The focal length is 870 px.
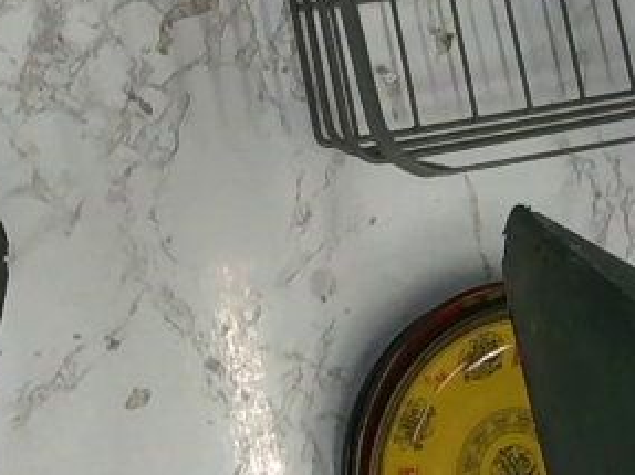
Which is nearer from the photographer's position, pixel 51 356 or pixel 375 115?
pixel 375 115

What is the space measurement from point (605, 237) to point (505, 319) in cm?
9.1

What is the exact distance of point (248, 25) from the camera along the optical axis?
0.378 metres

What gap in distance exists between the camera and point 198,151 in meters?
0.369

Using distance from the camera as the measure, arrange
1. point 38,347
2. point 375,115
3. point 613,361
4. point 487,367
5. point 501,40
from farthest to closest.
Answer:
point 501,40 > point 487,367 > point 38,347 > point 375,115 > point 613,361

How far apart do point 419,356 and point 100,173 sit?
153 millimetres

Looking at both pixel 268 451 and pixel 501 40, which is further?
pixel 501 40

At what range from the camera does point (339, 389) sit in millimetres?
392

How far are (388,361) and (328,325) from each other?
0.032 meters

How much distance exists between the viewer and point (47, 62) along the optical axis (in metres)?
0.346

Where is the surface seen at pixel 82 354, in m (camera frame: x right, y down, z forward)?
(-0.094, 0.047, 0.351)

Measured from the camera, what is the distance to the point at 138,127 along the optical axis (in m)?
0.360

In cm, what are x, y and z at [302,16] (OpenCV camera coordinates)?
(-0.7, -10.1, 38.8)

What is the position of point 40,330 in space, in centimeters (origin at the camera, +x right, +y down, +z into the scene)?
(-11.0, 3.7, 34.5)

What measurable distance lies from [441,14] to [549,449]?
31.4 cm

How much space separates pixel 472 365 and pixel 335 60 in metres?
0.145

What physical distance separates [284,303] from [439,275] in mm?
77

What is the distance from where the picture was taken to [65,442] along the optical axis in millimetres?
348

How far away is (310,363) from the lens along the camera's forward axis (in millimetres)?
387

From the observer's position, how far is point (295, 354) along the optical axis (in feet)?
1.261

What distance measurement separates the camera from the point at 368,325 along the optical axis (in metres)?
0.397

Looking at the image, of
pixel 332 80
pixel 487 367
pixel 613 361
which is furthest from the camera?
pixel 487 367

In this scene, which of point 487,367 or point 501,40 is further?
point 501,40
